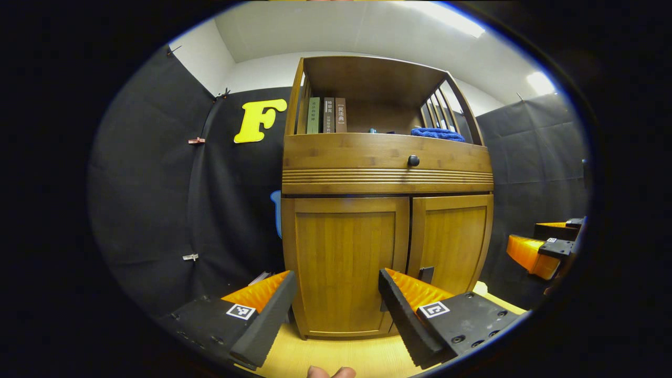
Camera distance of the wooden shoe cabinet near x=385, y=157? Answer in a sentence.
In camera coordinates, the wooden shoe cabinet near x=385, y=157 has a depth of 35.2 centimeters.
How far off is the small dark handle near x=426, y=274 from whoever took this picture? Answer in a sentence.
The camera is separated from the small dark handle near x=426, y=274 by 31.3 centimeters.
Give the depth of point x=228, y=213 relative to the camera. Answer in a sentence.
The estimated depth of point x=228, y=213 from the camera is 77.1 centimeters.
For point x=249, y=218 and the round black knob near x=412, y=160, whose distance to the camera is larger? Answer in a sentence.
As for point x=249, y=218 and the round black knob near x=412, y=160, the farther away is point x=249, y=218.
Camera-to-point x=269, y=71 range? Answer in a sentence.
Along the camera's viewing axis, point x=269, y=71 is 89.6 centimeters out.
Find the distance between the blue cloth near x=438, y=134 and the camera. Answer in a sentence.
Seen from the camera, the blue cloth near x=438, y=134 lies at a depth of 42.8 centimeters.
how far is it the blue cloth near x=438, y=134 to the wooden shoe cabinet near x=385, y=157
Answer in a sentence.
The real-world distance between the blue cloth near x=438, y=134 and the wooden shoe cabinet near x=385, y=157 is approximately 25.5 centimeters.
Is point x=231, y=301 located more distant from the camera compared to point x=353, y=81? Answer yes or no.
no
